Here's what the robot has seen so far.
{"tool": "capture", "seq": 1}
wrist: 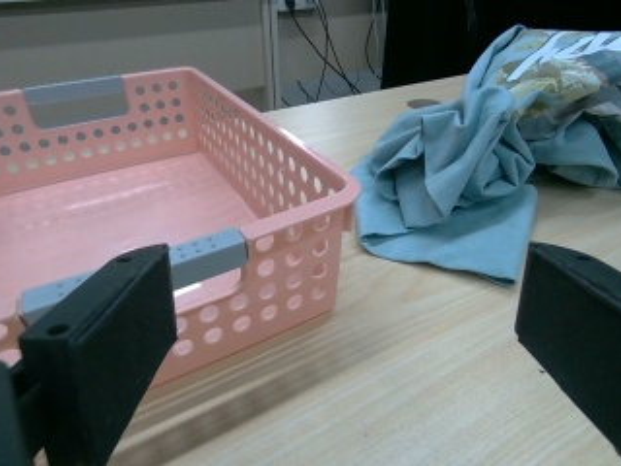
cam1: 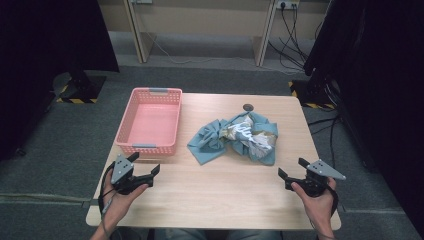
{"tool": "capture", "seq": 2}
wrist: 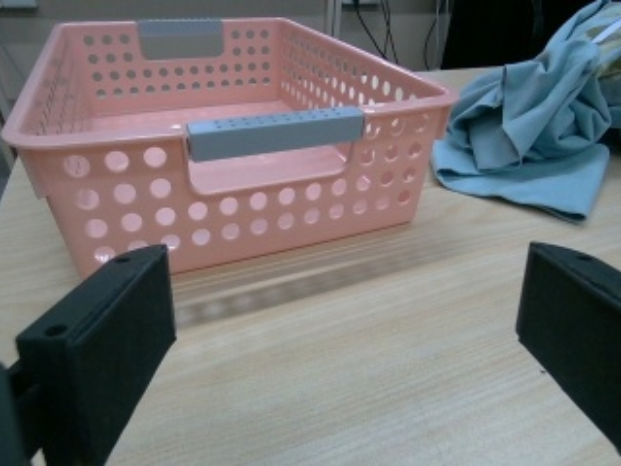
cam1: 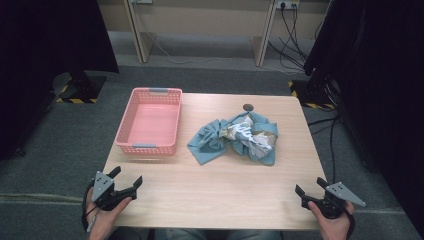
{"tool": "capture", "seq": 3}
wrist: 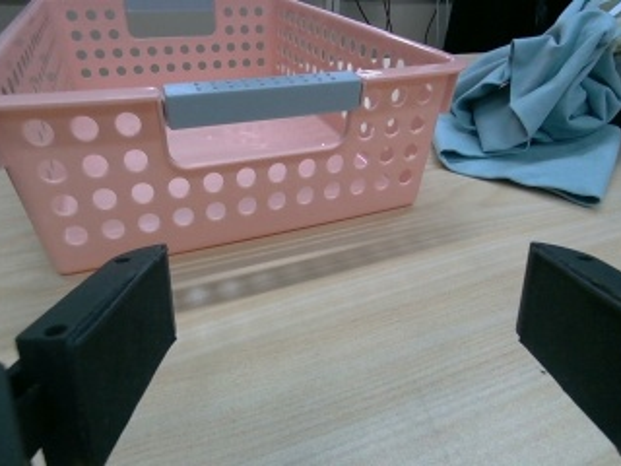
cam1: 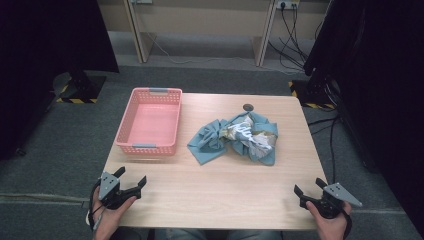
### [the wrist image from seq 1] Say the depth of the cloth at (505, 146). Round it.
Along the camera's viewing axis, the cloth at (505, 146) is 31 cm out.

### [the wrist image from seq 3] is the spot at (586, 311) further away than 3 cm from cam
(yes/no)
Yes

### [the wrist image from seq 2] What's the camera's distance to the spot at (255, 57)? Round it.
The spot at (255, 57) appears at a camera distance of 44 cm.

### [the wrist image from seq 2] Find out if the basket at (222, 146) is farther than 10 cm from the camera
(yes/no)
Yes

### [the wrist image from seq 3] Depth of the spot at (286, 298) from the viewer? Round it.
Seen from the camera, the spot at (286, 298) lies at a depth of 19 cm.

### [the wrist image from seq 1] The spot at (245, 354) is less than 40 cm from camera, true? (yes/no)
Yes

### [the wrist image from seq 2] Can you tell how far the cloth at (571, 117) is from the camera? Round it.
The cloth at (571, 117) is at a depth of 32 cm.

